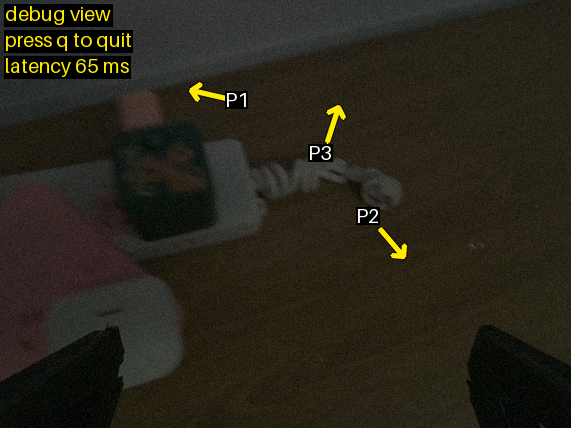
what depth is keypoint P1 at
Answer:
Roughly 36.7 cm from the viewpoint.
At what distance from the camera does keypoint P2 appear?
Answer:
31.4 cm, roughly.
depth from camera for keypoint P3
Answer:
That's 37.9 cm.
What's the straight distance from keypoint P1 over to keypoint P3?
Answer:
It comes to 14.7 cm.
